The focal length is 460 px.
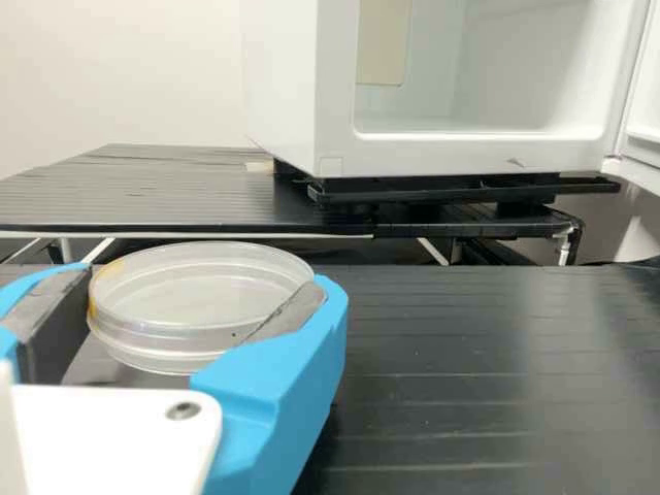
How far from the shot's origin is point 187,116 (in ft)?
3.16

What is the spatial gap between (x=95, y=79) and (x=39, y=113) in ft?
0.44

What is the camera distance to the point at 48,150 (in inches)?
37.56

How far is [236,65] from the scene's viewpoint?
0.95m

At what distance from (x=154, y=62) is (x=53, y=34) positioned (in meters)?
0.19

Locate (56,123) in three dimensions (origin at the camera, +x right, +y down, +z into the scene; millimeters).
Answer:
(-550, -248, 940)

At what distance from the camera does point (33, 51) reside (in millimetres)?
896

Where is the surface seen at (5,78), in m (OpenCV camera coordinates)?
(-0.632, -0.327, 0.906)

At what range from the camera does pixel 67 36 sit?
35.24 inches

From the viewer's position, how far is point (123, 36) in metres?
0.91

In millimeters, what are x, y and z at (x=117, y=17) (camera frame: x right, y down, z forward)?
(-407, -440, 894)

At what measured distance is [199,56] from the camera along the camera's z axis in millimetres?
932

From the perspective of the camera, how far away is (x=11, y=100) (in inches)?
36.17

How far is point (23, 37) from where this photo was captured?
0.89 metres
